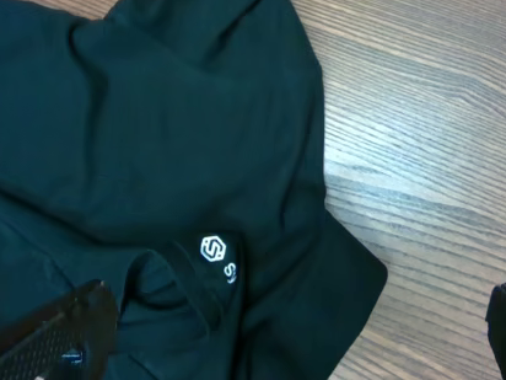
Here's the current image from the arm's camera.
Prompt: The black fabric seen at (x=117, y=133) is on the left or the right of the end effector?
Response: Left.

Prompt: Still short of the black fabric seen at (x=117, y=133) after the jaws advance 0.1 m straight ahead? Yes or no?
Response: Yes.

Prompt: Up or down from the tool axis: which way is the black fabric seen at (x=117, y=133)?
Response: Down.

